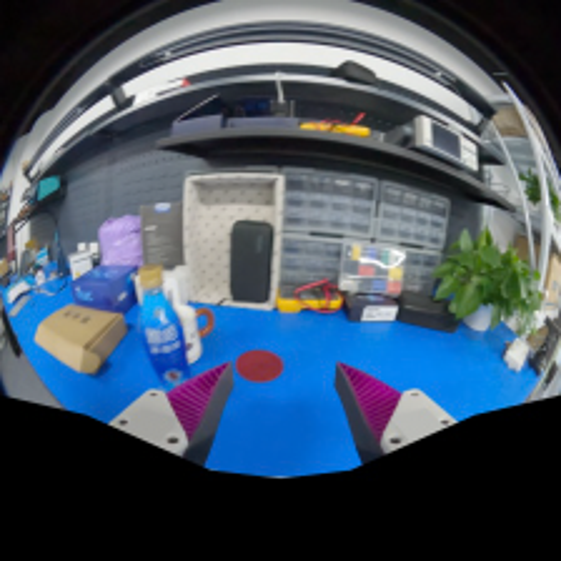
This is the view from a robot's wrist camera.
Question: Would shoving the purple bag located at column 118, row 244 leftward bring it closer to the middle of the picture?
Answer: No

Question: Was the camera aimed too far right to have the purple bag located at column 118, row 244 centred?
Answer: Yes

